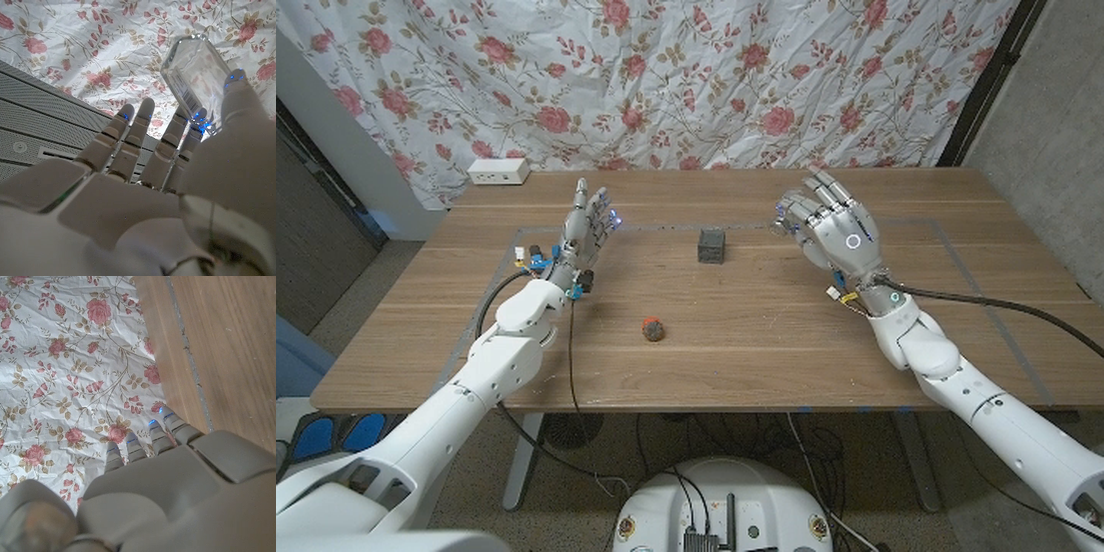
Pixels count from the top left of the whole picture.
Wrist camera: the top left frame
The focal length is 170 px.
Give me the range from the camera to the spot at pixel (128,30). 56.4 cm
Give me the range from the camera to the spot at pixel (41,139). 142.6 cm
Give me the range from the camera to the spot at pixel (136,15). 52.5 cm
